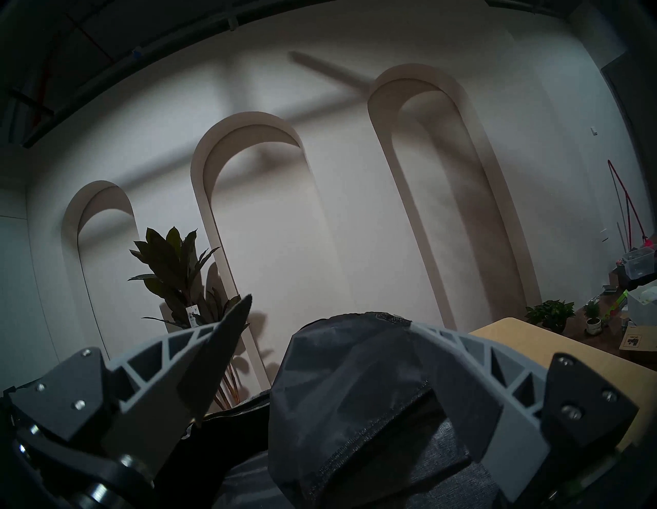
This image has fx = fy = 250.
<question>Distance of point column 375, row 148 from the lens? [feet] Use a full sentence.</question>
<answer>The range from the camera to point column 375, row 148 is 5.3 feet.</answer>
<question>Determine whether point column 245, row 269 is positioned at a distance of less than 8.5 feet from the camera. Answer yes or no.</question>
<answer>yes</answer>
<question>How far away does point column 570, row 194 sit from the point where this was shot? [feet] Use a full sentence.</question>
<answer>Relative to the camera, point column 570, row 194 sits at a depth of 5.3 feet.</answer>
